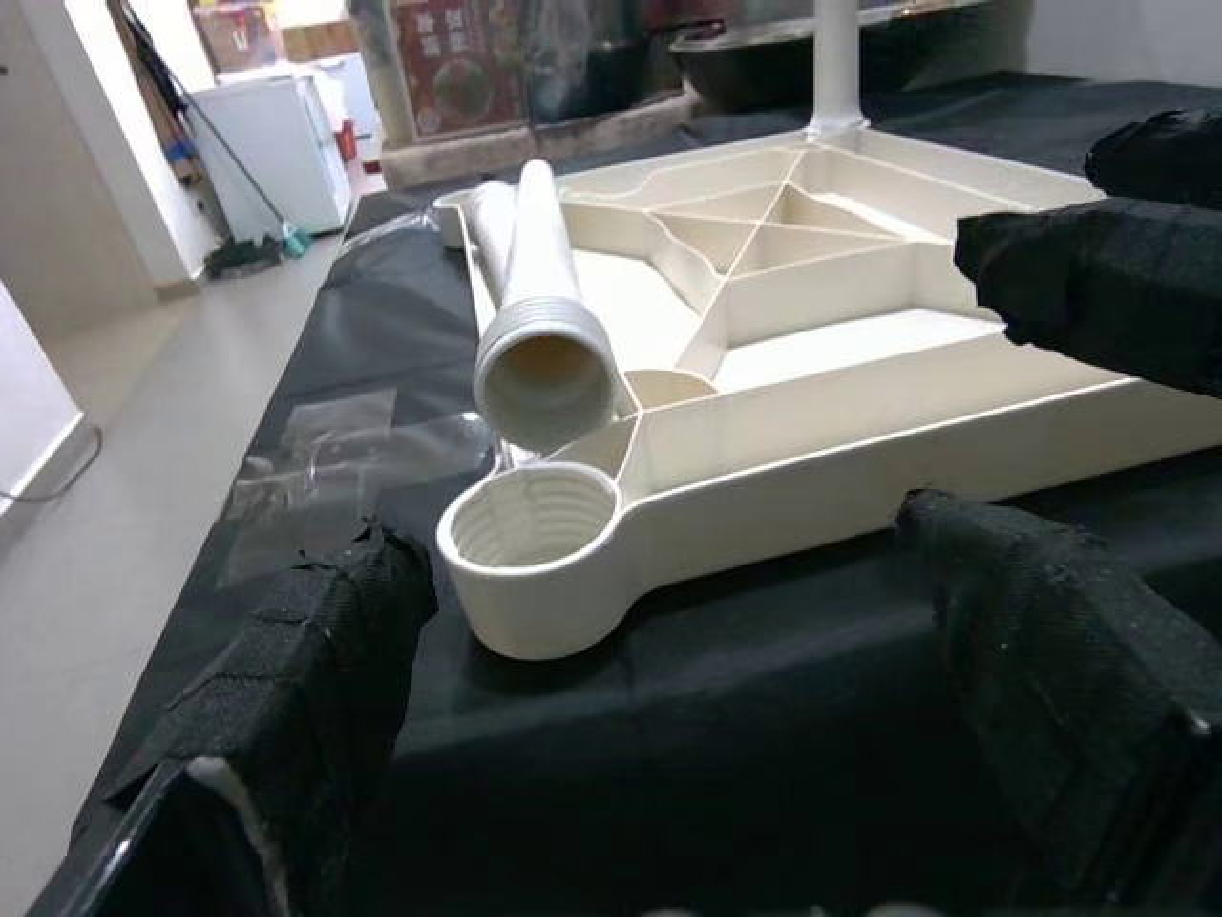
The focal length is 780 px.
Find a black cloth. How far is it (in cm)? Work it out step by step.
Location: (1110, 285)
Edges: (1083, 360), (1103, 201)
Size in pixels = sqrt((1103 - 1083)**2 + (360 - 201)**2) = 160 px
True size ~ 2.6 cm
Depth = focal length * true size / size in pixels = 780 * 2.6 / 160 = 12.7 cm
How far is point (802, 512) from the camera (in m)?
0.237
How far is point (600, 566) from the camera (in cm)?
21.8
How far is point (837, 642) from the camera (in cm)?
21.6
